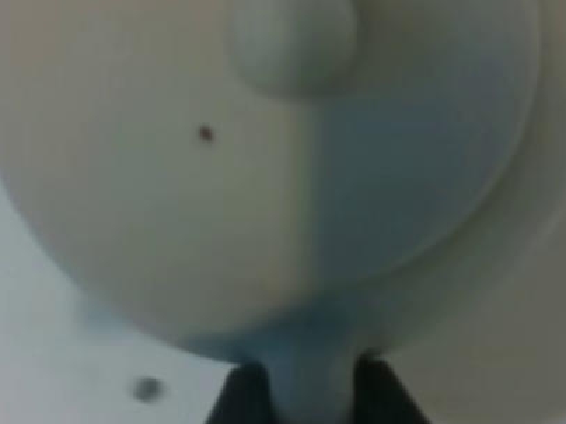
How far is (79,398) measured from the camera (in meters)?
0.23

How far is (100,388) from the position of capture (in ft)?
0.75

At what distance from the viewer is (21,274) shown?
0.734 feet

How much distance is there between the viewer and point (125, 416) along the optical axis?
9.00 inches

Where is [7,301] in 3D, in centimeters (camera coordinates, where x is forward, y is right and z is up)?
(22.3, -7.2, -2.3)

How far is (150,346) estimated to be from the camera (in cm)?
23.0

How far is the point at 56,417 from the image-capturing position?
0.738ft

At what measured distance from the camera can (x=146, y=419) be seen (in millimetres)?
230

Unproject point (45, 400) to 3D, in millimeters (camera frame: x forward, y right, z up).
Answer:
(224, -62, -49)

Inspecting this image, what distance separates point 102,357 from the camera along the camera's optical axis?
227 mm

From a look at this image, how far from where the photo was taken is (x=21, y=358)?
22.3 centimetres
